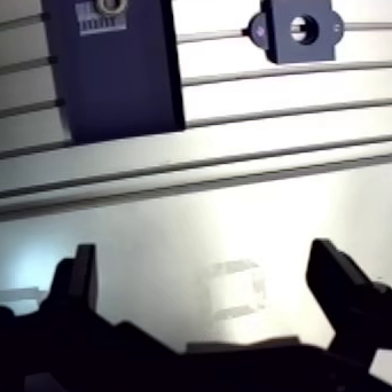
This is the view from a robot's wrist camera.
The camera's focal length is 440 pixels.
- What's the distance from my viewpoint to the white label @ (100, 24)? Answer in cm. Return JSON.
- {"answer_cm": 44}
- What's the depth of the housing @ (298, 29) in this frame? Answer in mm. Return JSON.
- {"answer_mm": 482}
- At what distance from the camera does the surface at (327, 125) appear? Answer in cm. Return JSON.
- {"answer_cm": 54}
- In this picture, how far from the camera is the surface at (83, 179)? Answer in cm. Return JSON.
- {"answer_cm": 52}
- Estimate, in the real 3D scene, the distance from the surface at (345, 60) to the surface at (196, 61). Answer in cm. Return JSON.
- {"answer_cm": 19}
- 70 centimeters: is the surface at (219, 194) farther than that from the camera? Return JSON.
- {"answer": false}
